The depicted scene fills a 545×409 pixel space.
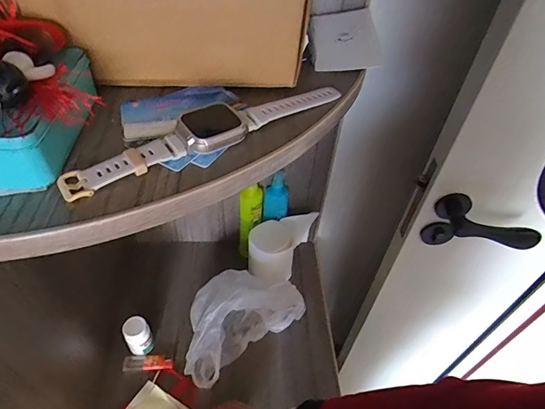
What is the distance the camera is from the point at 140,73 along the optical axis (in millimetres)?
329

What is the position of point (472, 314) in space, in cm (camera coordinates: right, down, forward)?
(48.1, 26.5, 91.3)

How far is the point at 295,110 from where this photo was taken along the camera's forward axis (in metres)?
0.328

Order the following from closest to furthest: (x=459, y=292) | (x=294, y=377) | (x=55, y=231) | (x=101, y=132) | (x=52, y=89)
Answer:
1. (x=55, y=231)
2. (x=52, y=89)
3. (x=101, y=132)
4. (x=294, y=377)
5. (x=459, y=292)

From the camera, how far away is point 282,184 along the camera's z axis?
0.673m

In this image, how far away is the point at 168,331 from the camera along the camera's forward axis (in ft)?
2.450

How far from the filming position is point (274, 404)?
0.610 meters

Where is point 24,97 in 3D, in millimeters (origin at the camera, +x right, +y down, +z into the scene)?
(-159, -69, 243)

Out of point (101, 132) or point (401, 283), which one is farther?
point (401, 283)

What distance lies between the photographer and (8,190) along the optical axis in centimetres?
24.8

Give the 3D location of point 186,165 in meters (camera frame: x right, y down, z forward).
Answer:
(-0.062, -0.028, 0.274)

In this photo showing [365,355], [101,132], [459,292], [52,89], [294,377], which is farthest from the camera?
[365,355]

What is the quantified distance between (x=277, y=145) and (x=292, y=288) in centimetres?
38.8

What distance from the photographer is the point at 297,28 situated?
1.010ft

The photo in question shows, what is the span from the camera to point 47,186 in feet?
0.824

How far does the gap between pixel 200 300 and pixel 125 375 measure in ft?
0.528

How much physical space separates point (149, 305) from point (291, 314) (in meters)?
0.282

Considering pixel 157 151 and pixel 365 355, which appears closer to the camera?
pixel 157 151

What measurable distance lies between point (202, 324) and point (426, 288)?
55.4 centimetres

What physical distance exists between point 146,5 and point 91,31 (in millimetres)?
50

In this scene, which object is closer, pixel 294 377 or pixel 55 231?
pixel 55 231

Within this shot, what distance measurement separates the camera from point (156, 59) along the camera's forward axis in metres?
0.322

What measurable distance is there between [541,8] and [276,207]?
0.465 meters
